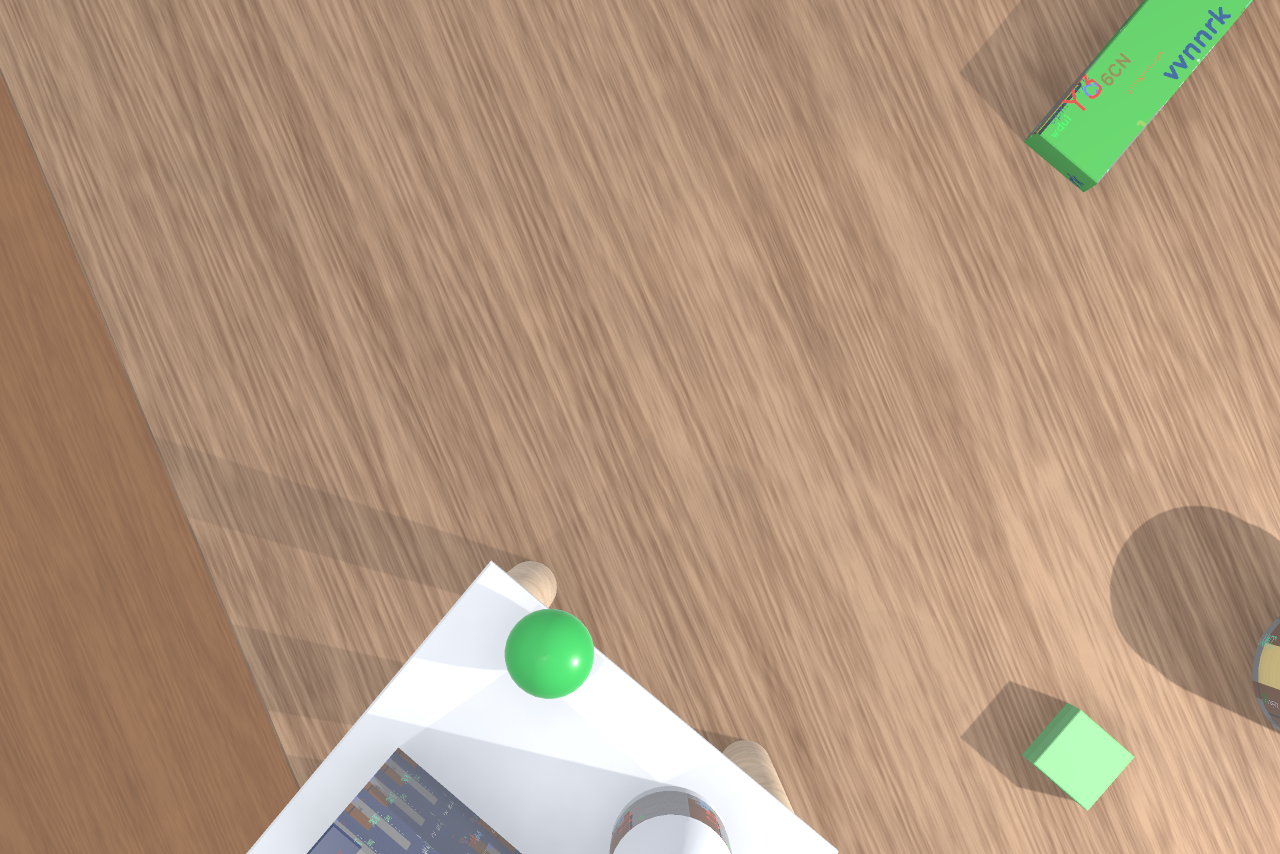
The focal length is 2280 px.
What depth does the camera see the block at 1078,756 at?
Around 1.22 m
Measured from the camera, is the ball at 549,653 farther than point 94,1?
Nope
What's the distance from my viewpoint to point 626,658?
Around 1.26 m
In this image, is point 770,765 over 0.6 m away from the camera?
Yep
